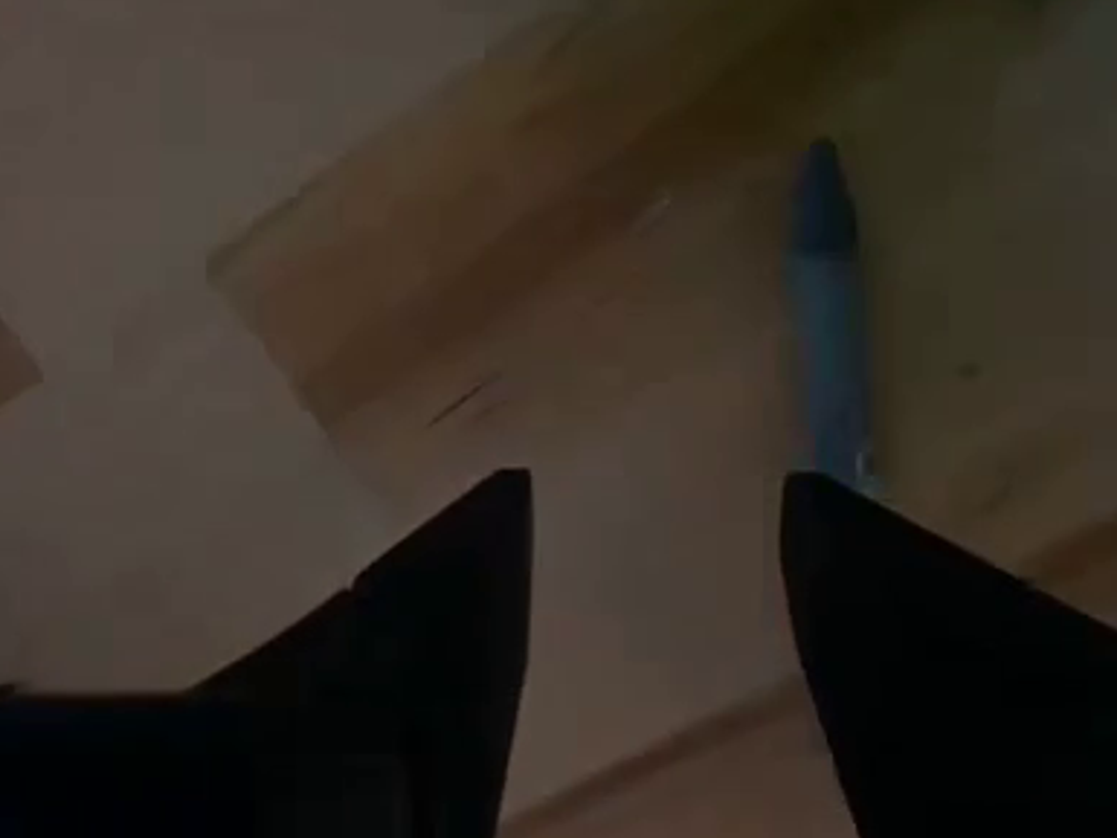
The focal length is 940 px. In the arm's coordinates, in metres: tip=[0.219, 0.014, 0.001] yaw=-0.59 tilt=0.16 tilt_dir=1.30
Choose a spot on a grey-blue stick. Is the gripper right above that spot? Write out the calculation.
Grey-blue stick: pixel (828, 323)
Going straight down, the gripper lands at: (665, 471)
Error right in the image ~ 0.020 m
Error up in the image ~ 0.022 m
Image right, in the arm's axes = (cos(yaw), sin(yaw)) = (cos(-0.59), sin(-0.59)) = (0.831, -0.556)
Image up, in the arm's axes = (-sin(yaw), cos(yaw)) = (0.556, 0.831)
Move = error right * image right + error up * image up = 0.020 * (0.831, -0.556) + 0.022 * (0.556, 0.831) = (0.029, 0.007) m
Target = tip + move = (0.219, 0.014) + (0.029, 0.007) = (0.248, 0.021) m
Length of the move = sqrt(0.029**2 + 0.007**2) = 0.030 m
Lined up (within 0.02 m)? 0.030 >= 0.02, so no
